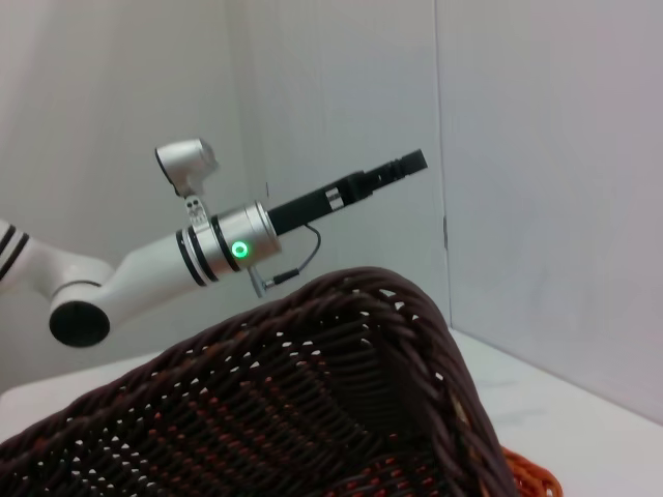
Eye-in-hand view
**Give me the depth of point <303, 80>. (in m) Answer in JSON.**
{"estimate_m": 1.172}

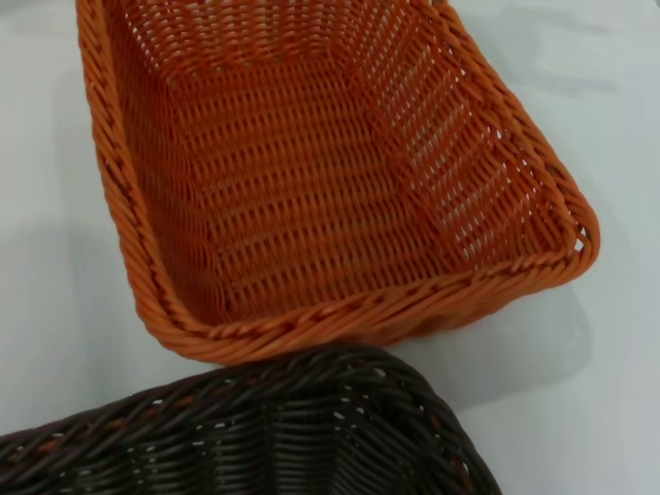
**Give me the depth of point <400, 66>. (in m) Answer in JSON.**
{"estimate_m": 0.392}

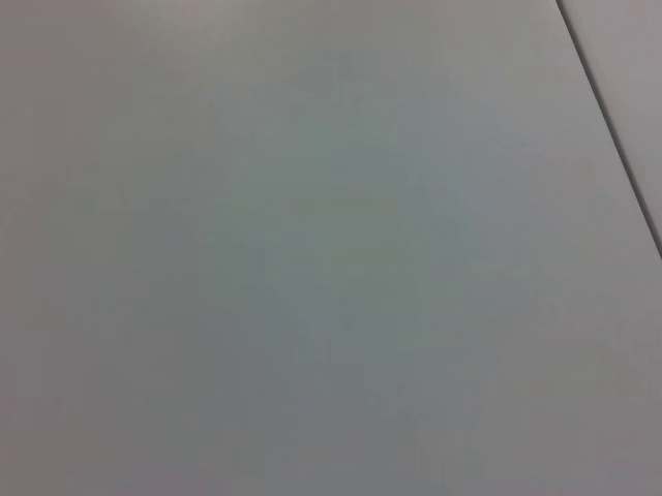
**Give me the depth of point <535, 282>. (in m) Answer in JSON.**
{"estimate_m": 0.332}

